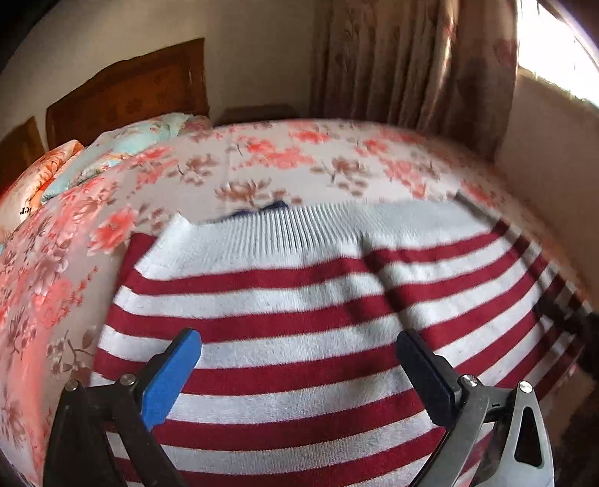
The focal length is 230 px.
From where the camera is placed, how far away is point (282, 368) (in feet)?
0.343

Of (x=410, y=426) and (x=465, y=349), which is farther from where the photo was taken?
(x=465, y=349)

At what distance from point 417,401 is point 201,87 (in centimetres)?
178.1

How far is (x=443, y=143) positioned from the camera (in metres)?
0.470

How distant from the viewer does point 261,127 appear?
428 mm

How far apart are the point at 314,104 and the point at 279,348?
164.7 centimetres

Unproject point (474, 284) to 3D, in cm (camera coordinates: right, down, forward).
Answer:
(13.9, 3.0, 14.6)

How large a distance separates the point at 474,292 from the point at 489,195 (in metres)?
0.284

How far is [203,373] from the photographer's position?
0.103 metres

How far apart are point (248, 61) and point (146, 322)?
178.4 cm

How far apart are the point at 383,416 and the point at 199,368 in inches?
3.95

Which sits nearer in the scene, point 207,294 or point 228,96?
point 207,294

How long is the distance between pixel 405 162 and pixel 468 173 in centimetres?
15.4

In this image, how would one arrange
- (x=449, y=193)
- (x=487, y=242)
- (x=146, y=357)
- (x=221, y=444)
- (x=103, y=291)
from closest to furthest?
(x=221, y=444), (x=146, y=357), (x=103, y=291), (x=487, y=242), (x=449, y=193)

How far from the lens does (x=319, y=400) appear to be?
0.318 feet

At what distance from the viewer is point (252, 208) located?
0.231 m

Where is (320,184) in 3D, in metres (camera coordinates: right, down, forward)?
(0.024, -0.069, 0.268)

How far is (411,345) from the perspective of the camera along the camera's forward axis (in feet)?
0.301

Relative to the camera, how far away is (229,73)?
4.260 ft

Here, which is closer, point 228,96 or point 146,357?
point 146,357

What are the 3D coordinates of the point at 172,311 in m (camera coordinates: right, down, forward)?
(-0.080, 0.041, 0.126)

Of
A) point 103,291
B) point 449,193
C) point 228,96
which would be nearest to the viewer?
point 103,291

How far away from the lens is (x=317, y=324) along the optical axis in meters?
0.124
